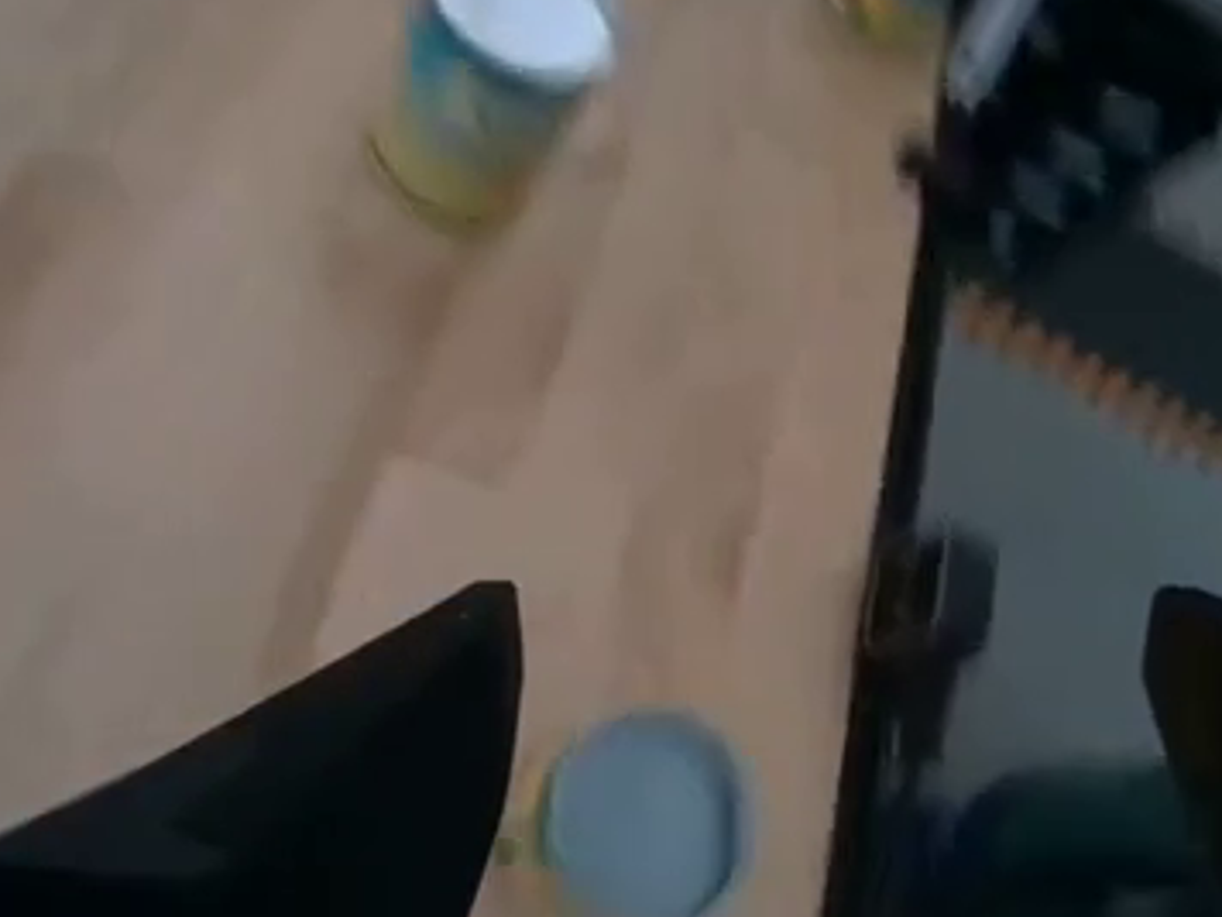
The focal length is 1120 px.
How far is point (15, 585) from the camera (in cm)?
32.3
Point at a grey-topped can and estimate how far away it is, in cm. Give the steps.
Location: (643, 829)
Endpoints: (567, 908), (720, 736)
Span in pixels = √((720 - 567)² + (908 - 736)²) = 230 px
True span ≈ 7.9 cm
Depth = focal length × true span / span in pixels = 1120 × 7.9 / 230 = 38.5 cm
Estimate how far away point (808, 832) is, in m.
0.419
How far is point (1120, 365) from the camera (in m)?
1.988
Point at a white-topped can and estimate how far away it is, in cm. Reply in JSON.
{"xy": [485, 97], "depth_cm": 37.1}
